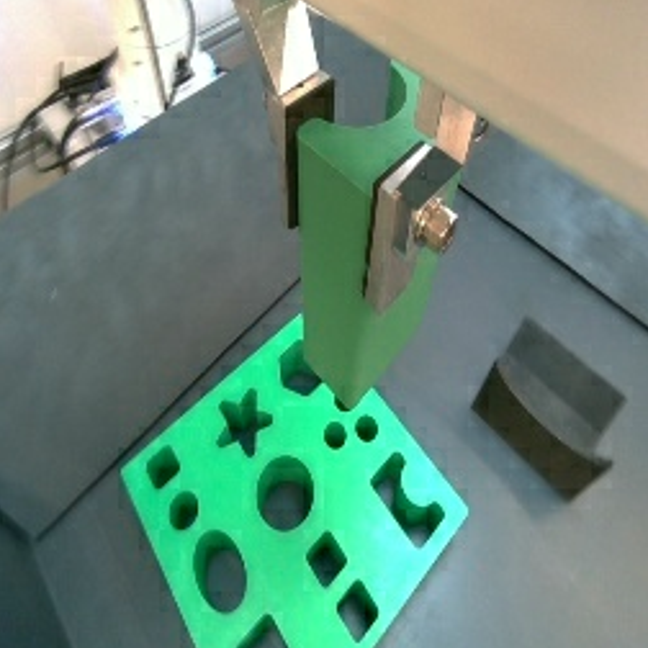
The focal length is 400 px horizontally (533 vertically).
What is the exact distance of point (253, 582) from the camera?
33.4cm

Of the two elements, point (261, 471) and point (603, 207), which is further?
point (603, 207)

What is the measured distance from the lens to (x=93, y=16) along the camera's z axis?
2.286 ft

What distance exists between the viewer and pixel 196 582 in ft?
1.095

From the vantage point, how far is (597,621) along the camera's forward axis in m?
0.371

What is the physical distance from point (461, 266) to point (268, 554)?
0.385 meters

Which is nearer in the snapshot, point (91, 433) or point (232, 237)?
point (91, 433)

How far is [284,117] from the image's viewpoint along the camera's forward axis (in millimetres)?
125

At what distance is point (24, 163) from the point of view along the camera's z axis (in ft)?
2.108

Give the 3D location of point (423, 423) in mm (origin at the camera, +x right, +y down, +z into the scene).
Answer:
(112, 84, 457)

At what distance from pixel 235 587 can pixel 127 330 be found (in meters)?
0.211

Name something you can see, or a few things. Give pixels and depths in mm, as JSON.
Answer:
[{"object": "holed board", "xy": [294, 500], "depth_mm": 412}]

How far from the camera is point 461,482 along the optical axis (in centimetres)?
42.7

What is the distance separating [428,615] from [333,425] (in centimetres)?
15.7

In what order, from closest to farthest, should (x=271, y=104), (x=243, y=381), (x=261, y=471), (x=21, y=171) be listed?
(x=271, y=104)
(x=261, y=471)
(x=243, y=381)
(x=21, y=171)

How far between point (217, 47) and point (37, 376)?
661mm

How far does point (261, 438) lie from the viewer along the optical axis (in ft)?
1.282

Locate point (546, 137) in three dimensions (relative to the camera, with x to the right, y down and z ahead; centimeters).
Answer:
(3.4, -2.2, 6.3)
